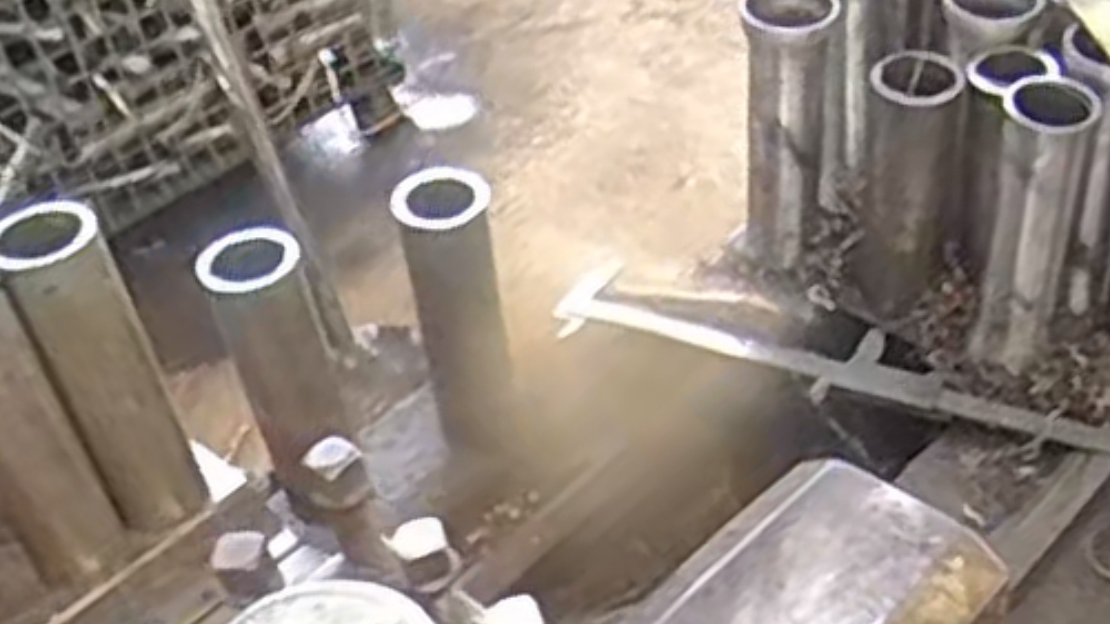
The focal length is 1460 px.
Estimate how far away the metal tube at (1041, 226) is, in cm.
85.5
